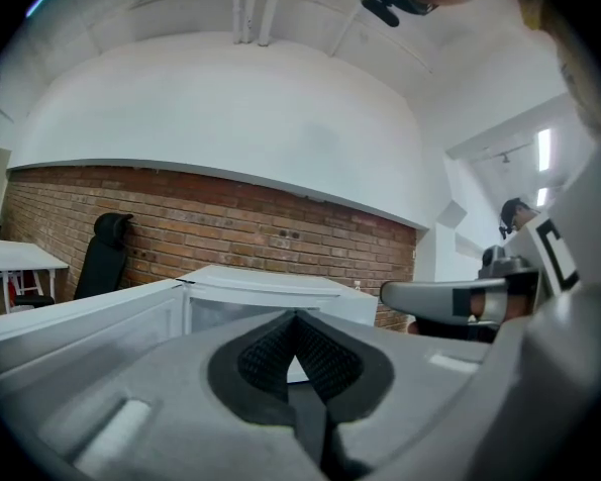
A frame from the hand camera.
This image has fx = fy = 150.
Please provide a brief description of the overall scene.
The photo is a wide-angle indoor view with a grey device with dark, textured gripping fingers in the foreground. Behind it are white furniture surfaces and a long wall that is masonry below and painted white above. A black chair stands on the left, and bright ceiling lights are visible on the right.
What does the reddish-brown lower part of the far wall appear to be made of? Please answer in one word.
Brick
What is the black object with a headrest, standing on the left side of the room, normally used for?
Sitting on
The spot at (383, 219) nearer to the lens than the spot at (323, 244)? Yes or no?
No.
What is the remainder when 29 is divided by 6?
The remainder is 5.
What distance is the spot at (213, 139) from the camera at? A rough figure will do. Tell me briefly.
Looks like 60 cm.
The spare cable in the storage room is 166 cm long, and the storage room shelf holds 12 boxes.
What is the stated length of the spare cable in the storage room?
166 cm
